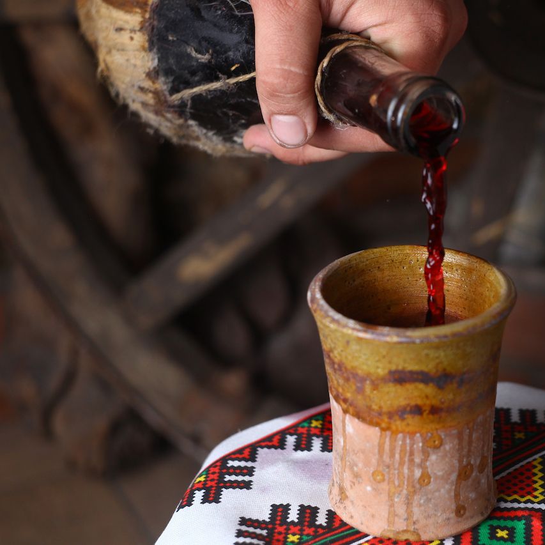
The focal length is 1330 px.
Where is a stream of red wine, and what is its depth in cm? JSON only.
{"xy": [432, 200], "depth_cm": 49.5}
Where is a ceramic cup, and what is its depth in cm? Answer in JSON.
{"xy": [411, 389], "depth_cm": 48.1}
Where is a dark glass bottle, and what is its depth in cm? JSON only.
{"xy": [389, 98], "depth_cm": 45.2}
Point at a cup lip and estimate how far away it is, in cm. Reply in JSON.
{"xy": [409, 333], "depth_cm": 46.5}
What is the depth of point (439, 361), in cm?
47.4
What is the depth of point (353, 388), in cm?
49.0
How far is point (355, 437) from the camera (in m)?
0.500
